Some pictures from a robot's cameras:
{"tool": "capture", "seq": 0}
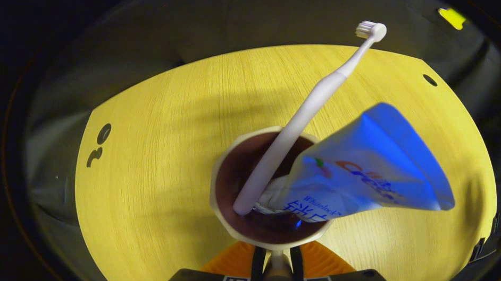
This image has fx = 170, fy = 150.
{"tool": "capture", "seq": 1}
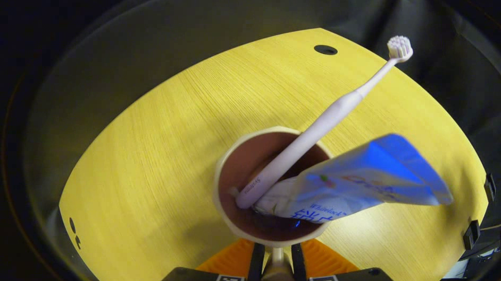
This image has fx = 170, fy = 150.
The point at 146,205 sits 20 centimetres from the camera.
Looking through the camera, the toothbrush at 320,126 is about 9 centimetres away.
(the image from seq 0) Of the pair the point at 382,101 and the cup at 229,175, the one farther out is the point at 382,101.
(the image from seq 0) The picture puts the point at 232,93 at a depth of 26 centimetres.
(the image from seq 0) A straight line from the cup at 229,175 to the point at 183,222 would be 14 centimetres long.
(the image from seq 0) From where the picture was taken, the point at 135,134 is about 25 centimetres away.
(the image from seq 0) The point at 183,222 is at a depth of 18 centimetres.
